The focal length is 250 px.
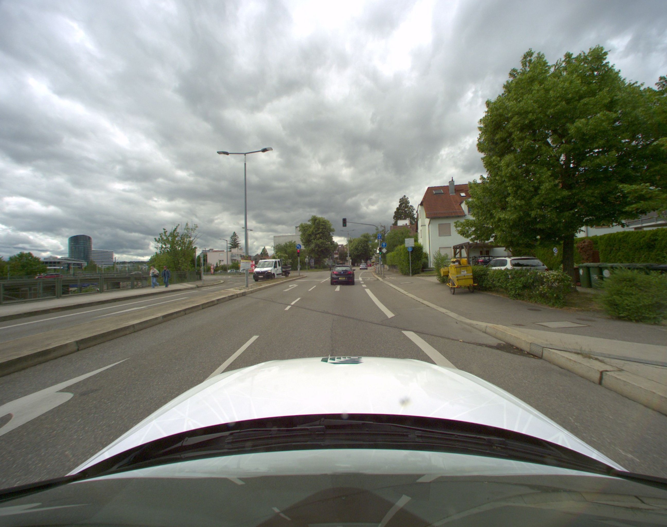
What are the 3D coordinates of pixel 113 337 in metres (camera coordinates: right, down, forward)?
(-4.69, 1.54, 5.20)

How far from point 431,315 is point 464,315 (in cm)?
87

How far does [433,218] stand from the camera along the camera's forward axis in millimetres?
28404

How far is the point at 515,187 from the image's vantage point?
7.20 m

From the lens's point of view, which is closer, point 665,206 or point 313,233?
point 665,206

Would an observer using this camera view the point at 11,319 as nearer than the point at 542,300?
No

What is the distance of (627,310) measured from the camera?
17.2 feet

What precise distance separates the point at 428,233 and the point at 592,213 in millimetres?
24484

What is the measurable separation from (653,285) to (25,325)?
15979mm

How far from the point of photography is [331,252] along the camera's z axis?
7351 centimetres

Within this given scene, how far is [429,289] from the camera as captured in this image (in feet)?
42.2

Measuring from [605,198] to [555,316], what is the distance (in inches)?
140

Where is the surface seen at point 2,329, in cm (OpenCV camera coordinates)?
(-967, 191, 720)

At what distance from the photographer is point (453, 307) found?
8.10m

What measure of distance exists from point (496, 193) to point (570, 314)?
4.56 meters

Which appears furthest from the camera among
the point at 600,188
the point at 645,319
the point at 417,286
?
the point at 417,286

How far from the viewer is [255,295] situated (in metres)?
12.6

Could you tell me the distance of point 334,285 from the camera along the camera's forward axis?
682 inches

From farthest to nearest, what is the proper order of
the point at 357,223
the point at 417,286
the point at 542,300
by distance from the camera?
the point at 357,223, the point at 417,286, the point at 542,300

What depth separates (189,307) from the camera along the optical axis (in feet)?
26.2

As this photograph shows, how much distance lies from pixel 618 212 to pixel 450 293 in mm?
5652

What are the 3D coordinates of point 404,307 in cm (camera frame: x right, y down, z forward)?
(228, 155, 860)

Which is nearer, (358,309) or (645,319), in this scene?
(645,319)
